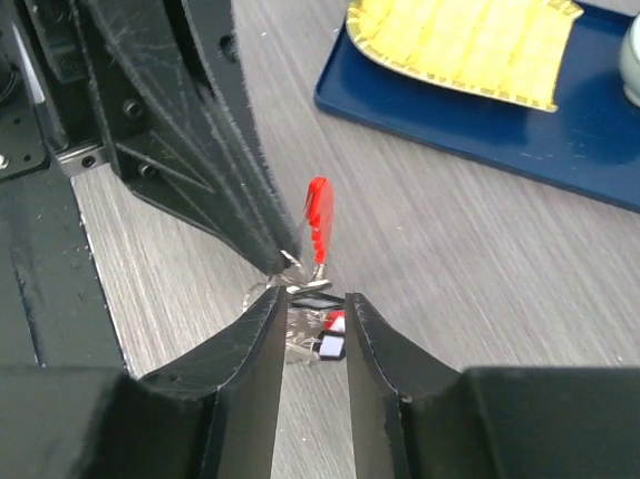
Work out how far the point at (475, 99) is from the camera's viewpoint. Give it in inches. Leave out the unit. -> 16.7
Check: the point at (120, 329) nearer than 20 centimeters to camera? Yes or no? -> no
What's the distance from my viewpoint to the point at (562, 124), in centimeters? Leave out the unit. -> 41.8
